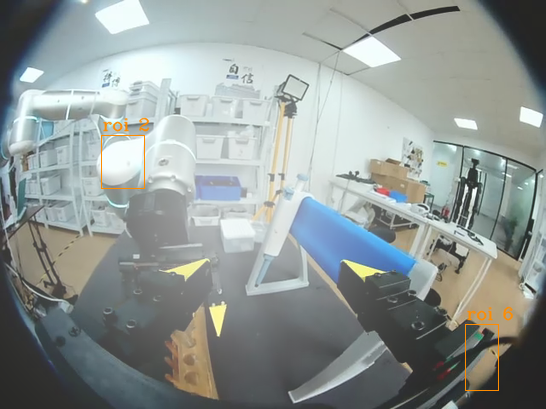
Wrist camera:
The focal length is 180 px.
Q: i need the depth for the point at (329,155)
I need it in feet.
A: About 9 feet
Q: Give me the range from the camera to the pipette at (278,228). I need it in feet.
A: About 1 foot
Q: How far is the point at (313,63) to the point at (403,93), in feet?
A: About 6 feet
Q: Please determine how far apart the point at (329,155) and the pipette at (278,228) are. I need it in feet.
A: About 9 feet
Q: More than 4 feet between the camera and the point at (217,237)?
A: No
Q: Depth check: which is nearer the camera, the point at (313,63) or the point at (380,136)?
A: The point at (313,63)
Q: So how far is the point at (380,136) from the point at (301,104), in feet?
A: About 6 feet
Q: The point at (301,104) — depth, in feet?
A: About 8 feet
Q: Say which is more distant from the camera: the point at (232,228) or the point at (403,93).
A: The point at (403,93)
